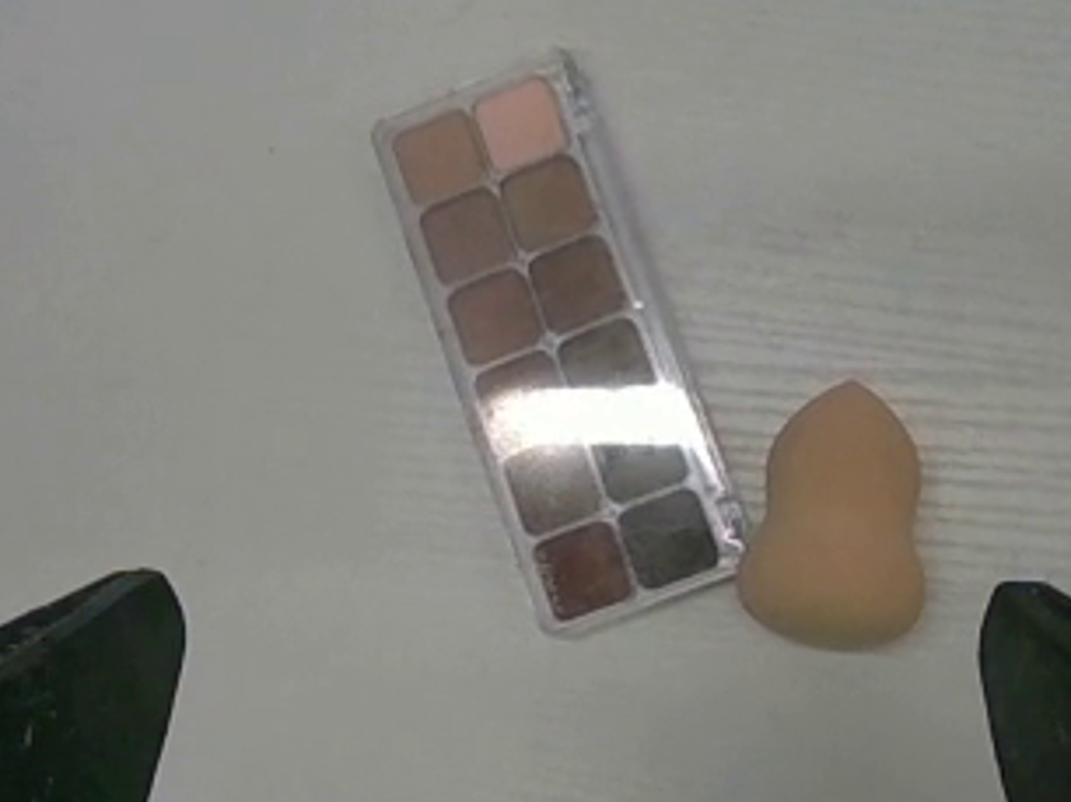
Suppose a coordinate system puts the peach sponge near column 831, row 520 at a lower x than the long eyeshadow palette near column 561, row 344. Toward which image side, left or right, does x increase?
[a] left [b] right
a
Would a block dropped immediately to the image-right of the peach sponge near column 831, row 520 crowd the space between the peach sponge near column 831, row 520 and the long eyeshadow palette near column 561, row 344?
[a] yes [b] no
b
